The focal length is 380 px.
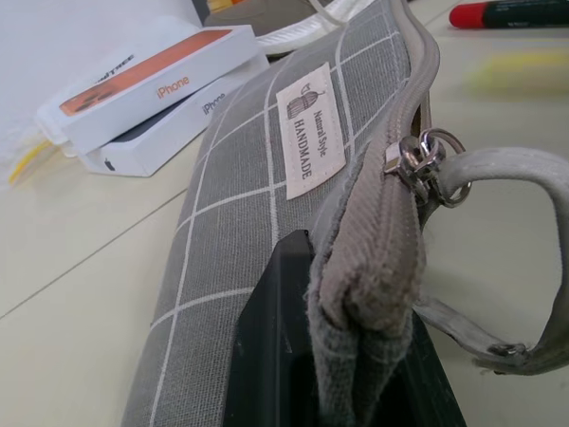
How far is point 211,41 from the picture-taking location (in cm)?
32.6

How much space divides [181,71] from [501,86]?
0.232 meters

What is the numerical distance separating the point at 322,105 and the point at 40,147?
431 mm

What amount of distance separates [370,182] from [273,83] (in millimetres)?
109

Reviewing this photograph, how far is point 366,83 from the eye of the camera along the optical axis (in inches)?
4.68

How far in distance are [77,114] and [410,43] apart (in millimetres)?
267

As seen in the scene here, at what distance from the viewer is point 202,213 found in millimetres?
137

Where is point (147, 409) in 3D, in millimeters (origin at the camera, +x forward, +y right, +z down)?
(103, -38, 54)

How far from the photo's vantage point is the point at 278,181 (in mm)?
120

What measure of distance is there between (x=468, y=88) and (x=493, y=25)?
10.4cm

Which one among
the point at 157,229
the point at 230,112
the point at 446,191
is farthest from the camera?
the point at 157,229

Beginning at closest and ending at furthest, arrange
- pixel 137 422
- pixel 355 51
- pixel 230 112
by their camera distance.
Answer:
pixel 137 422, pixel 355 51, pixel 230 112

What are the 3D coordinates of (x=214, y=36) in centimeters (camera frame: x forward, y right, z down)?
(33.4, -6.3, -15.9)

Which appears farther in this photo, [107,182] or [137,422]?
[107,182]

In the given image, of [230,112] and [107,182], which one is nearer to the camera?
[230,112]

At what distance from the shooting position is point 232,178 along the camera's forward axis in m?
0.137

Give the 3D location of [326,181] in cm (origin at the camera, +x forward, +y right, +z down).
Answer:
(11.1, 1.2, -0.9)

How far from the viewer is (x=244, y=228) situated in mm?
118

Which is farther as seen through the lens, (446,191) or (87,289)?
(87,289)

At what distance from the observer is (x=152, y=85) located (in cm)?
29.7

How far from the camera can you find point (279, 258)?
0.072 metres

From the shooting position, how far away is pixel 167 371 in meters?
0.103

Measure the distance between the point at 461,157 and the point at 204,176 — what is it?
0.109 meters
